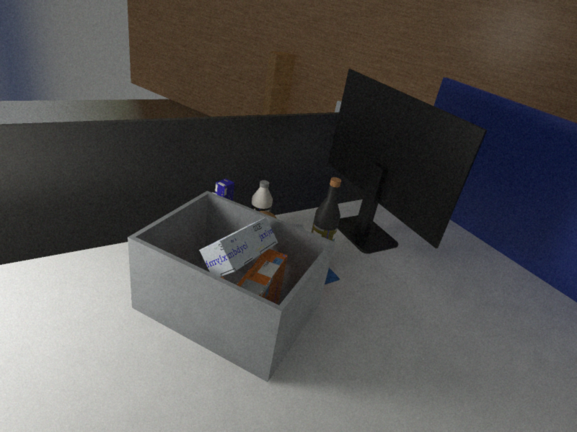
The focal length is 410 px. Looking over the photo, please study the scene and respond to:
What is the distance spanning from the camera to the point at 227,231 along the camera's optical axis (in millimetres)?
1187

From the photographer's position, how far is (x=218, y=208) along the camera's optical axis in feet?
3.824

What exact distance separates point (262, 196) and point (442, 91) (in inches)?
35.48

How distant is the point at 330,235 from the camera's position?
4.060 feet

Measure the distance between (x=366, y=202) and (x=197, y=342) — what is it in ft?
2.500

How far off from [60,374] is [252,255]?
0.474 meters

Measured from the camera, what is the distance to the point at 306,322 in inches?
42.40

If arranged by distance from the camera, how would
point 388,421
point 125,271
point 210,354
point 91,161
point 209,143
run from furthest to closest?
point 209,143 → point 91,161 → point 125,271 → point 210,354 → point 388,421

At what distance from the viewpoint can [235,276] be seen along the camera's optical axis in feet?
3.964

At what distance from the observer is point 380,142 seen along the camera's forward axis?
1381 millimetres

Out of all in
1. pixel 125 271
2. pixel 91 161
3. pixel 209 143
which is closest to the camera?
pixel 125 271

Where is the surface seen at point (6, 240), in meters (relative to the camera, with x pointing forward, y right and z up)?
(1.309, -0.900, -0.077)

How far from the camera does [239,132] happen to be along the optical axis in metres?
1.549

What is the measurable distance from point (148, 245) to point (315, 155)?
41.15 inches

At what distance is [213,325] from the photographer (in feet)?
3.034

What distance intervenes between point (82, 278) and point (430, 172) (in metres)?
1.027

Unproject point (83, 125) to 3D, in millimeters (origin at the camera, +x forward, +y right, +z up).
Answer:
(1251, -626, 276)

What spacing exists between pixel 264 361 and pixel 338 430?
207mm

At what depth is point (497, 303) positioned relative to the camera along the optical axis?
1292 millimetres

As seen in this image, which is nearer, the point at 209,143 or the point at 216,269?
the point at 216,269

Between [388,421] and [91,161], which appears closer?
[388,421]

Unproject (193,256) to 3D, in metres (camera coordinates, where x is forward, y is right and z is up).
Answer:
(1.215, -0.281, -0.121)

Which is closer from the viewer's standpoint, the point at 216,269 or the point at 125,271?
the point at 216,269
